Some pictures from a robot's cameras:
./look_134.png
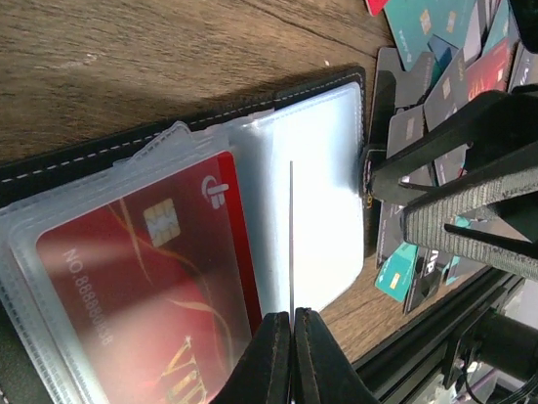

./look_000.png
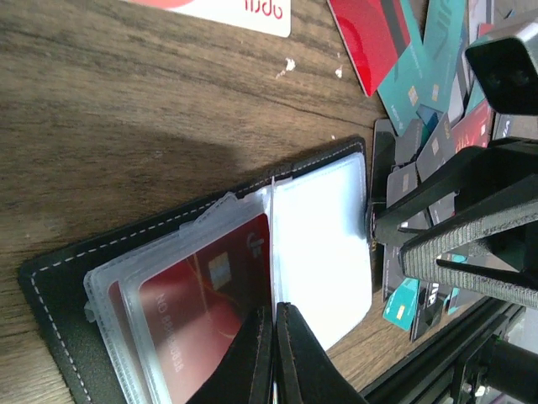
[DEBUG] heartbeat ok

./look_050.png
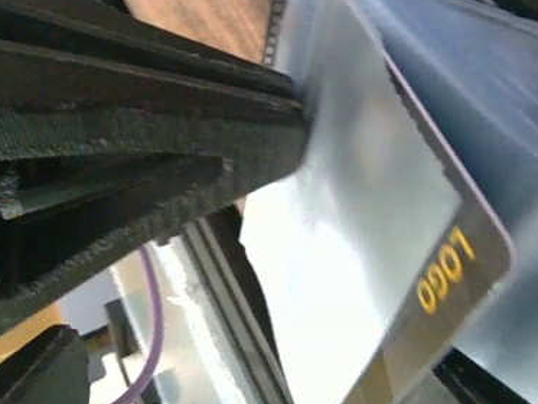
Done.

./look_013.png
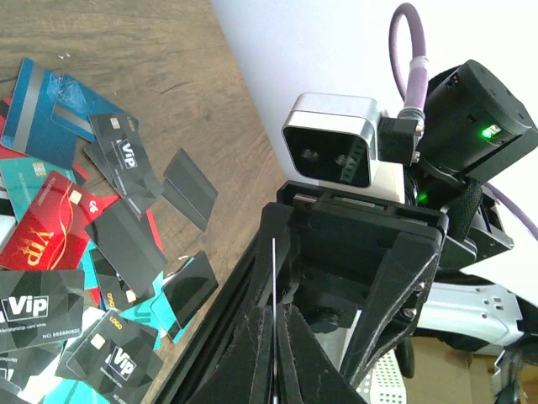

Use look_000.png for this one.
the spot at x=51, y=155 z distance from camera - 8.6 cm
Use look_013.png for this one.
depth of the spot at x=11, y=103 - 25.7 cm
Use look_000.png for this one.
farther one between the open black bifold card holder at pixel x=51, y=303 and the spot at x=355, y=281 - the spot at x=355, y=281
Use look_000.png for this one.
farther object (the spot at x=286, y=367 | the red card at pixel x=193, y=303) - the red card at pixel x=193, y=303
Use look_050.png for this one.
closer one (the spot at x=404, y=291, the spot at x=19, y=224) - the spot at x=404, y=291
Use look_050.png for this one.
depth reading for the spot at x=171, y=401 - 61.2 cm
